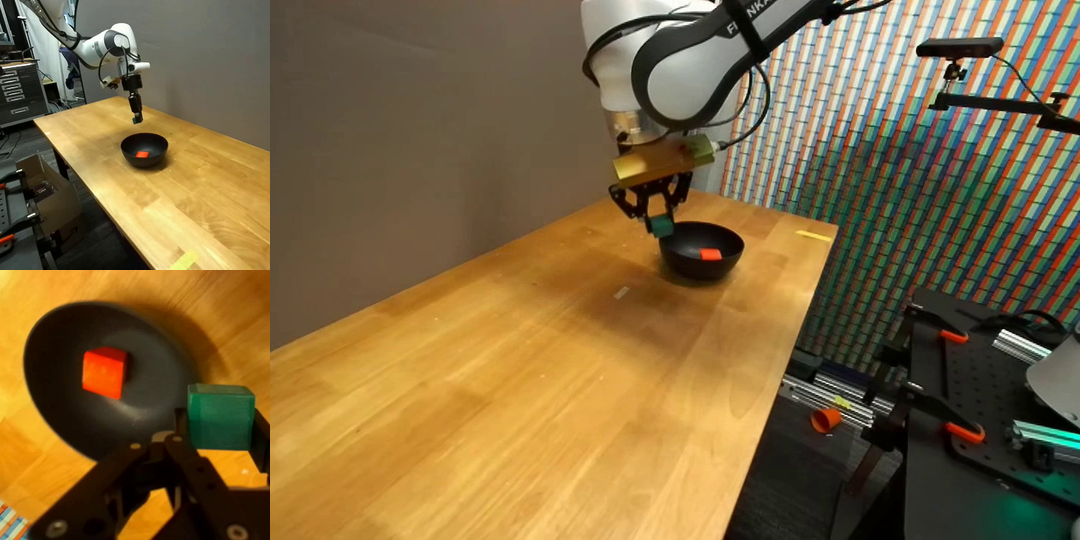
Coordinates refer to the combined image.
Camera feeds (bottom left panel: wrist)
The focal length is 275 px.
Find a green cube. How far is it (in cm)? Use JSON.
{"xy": [221, 412], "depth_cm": 15.1}
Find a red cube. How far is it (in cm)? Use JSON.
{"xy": [103, 375], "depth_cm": 29.0}
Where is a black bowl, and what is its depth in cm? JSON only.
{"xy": [148, 377], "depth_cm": 30.6}
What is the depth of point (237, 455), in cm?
32.8
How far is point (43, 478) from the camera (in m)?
0.482
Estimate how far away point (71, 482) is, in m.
0.462
